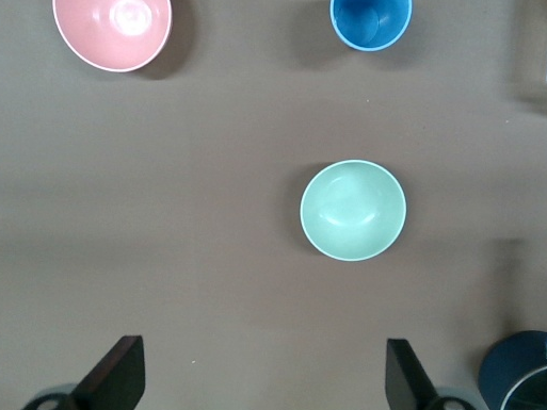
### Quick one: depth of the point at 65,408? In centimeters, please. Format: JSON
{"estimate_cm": 11.0}

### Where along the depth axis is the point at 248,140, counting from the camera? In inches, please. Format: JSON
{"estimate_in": 22.0}

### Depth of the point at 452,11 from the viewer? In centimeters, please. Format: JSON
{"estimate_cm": 49.8}

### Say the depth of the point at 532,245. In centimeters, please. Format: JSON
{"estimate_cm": 57.3}

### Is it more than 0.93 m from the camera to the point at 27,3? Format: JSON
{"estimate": false}

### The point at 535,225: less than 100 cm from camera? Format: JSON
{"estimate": true}

